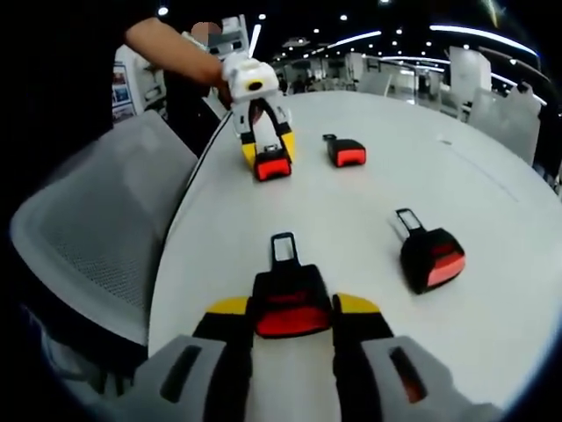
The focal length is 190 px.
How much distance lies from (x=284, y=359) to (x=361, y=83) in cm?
200.2

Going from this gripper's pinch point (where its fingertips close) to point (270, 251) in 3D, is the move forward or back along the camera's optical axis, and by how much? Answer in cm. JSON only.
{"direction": "forward", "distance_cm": 4.6}

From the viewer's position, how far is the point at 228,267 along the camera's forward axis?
0.539 ft

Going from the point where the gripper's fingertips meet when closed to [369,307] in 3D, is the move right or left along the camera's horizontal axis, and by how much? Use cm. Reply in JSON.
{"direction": "right", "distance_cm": 4.0}

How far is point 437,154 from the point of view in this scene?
0.915 ft

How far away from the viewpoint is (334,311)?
0.099 meters

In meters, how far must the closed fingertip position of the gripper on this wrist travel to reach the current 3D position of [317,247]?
0.058

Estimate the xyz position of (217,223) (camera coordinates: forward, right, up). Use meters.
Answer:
(0.215, -0.085, -0.009)

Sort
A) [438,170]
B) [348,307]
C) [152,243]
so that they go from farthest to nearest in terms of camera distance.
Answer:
[438,170], [152,243], [348,307]

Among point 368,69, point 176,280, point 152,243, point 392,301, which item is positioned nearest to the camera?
point 392,301

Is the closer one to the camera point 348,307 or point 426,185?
point 348,307

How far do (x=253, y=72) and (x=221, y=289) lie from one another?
0.921 feet

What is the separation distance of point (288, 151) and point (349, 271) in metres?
0.212

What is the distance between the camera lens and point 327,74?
4.636 metres

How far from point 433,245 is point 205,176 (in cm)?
36.2

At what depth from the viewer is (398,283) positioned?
124 millimetres

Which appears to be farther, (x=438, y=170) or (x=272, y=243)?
(x=438, y=170)

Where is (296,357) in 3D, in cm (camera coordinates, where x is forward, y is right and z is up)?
(9.8, 0.6, -9.4)

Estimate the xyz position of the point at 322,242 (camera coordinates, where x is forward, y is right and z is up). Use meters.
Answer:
(0.170, 0.033, -0.024)

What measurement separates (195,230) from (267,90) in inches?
9.00

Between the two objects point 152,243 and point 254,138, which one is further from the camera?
point 254,138

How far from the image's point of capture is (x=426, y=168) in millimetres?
242

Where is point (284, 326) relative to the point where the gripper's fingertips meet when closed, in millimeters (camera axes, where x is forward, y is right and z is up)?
(-27, -5, -5)

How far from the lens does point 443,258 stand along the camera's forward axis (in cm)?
9.9

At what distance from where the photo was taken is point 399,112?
1.863 feet

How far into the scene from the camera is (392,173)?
0.240 m

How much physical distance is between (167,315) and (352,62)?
6.761 metres
